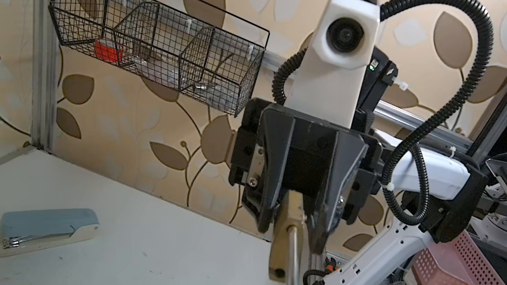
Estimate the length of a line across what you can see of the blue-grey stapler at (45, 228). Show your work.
Physical span ≈ 6.8 cm
Edge pixels: (42, 210), (49, 247)
Span in the image = √((49 - 42)² + (247 - 210)²) = 38 px
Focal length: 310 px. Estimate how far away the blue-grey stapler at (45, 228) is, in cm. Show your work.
Depth = focal length × physical span / span in the image = 310 × 6.8 / 38 = 55.5 cm
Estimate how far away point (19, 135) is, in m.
0.765
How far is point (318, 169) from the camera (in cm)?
21.2
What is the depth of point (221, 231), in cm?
77.9
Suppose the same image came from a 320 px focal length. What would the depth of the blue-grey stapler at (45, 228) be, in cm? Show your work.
Depth = focal length × physical span / span in the image = 320 × 6.8 / 38 = 57.3 cm
